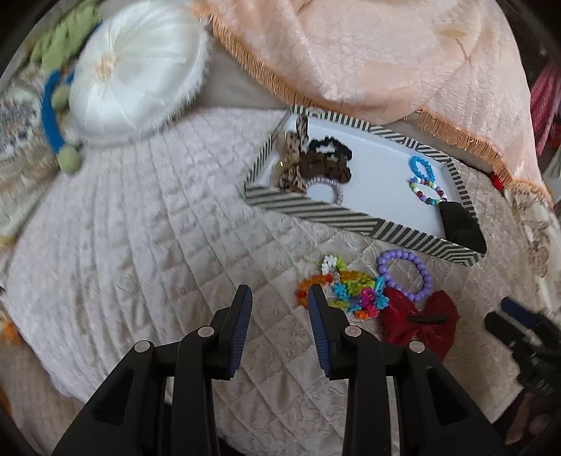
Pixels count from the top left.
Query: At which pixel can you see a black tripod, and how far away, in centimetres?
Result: can't see any black tripod
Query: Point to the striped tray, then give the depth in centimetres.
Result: x=316, y=207, 22.0 centimeters
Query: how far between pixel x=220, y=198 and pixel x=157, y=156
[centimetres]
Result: 16.9
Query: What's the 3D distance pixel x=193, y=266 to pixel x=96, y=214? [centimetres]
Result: 19.6
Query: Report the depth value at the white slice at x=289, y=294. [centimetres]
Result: can't see any white slice
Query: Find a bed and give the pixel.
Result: x=147, y=252
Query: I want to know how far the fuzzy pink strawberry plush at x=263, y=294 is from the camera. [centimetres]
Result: no fuzzy pink strawberry plush in view
